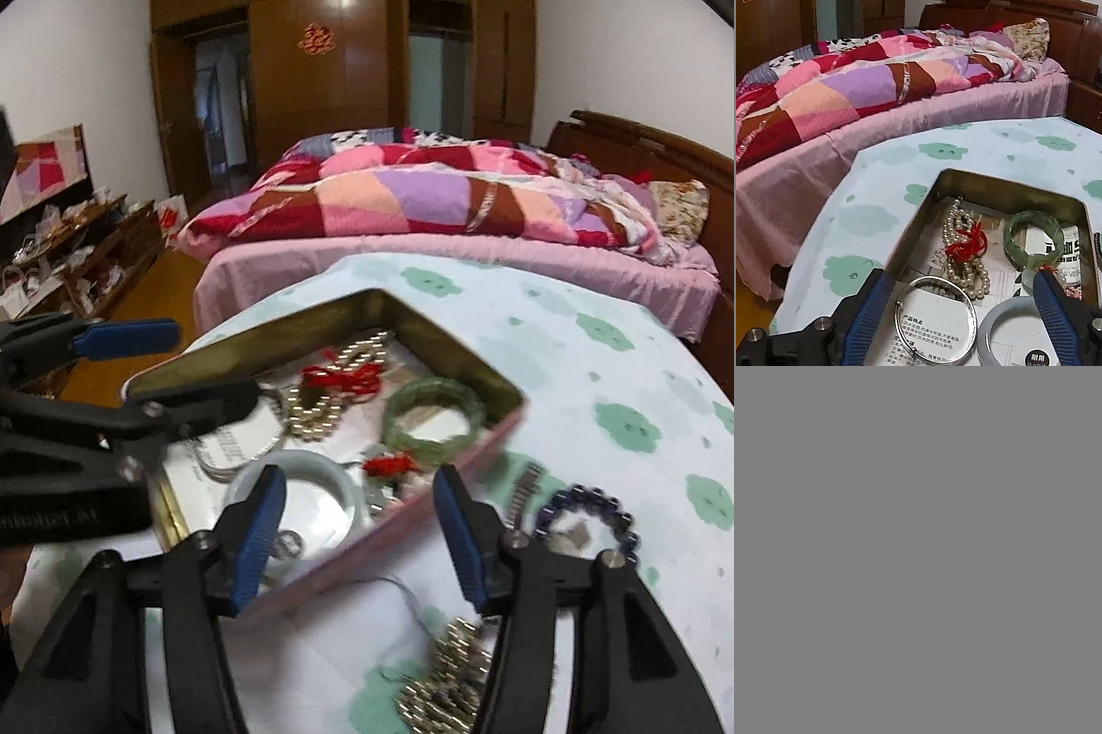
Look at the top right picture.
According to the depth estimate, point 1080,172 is 31.1 centimetres from the camera.
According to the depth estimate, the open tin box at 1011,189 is 23.6 centimetres from the camera.
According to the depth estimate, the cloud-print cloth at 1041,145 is 36.3 centimetres from the camera.
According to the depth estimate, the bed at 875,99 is 83.8 centimetres from the camera.
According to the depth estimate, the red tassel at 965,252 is 19.5 centimetres from the camera.
